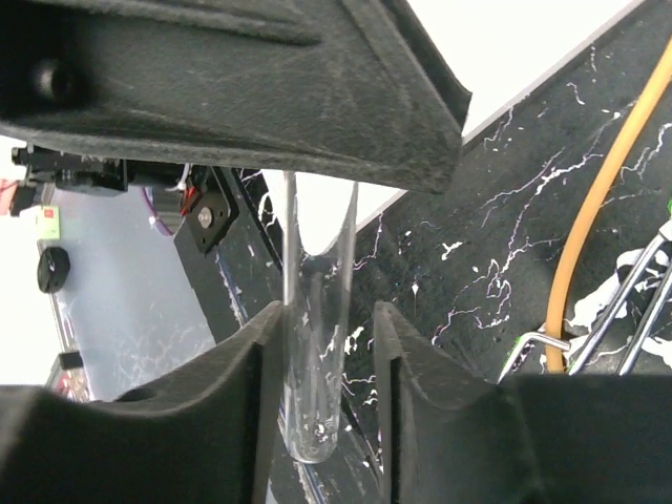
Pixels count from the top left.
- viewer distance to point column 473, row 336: 25cm.
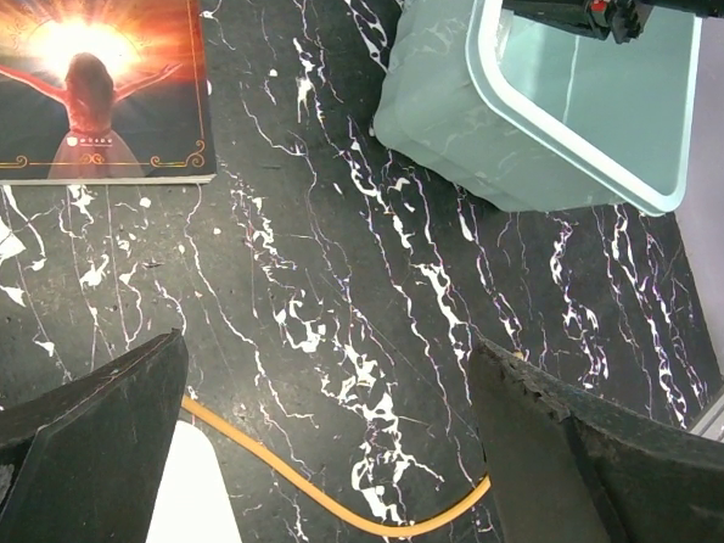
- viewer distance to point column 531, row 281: 52cm.
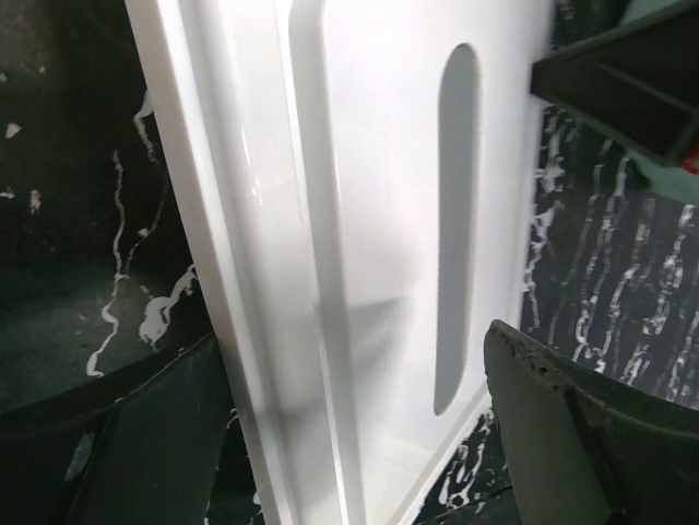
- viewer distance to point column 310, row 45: 12cm.
